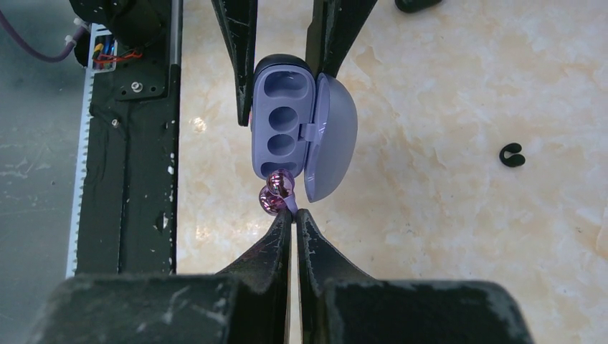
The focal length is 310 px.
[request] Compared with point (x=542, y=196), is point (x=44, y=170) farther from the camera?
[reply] Yes.
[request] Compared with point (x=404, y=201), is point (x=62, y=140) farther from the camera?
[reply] Yes.
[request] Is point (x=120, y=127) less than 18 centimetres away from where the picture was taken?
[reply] No.
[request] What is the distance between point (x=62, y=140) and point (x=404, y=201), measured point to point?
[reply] Around 43.3 centimetres.
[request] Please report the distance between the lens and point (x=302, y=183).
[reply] Around 35.8 centimetres.
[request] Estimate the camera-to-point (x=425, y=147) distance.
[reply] Around 35.5 centimetres.
